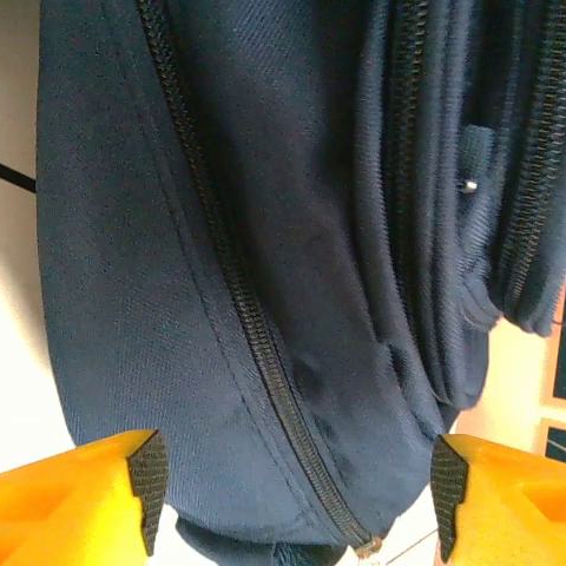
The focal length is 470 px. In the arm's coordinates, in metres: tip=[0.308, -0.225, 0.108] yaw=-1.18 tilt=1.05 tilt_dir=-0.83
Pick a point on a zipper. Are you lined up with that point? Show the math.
Zipper: pixel (559, 47)
Spot straight below the gripper: (31, 370)
Offset right in the picture ≈ 0.040 m
Offset up in the picture ≈ 0.082 m
Picture right, in the arm's axes = (cos(yaw), sin(yaw)) = (cos(-1.18), sin(-1.18)) = (0.381, -0.925)
Picture up, in the arm's axes = (-sin(yaw), cos(yaw)) = (0.925, 0.381)
Move = offset right · picture right + offset up · picture up = 0.040 · (0.381, -0.925) + 0.082 · (0.925, 0.381) = (0.091, -0.006) m
Target = tip + move = (0.308, -0.225) + (0.091, -0.006) = (0.399, -0.231) m
Length of the move = √(0.091² + (-0.006)²) = 0.091 m
Lined up (within 0.02 m)? 0.091 ≥ 0.02, so no
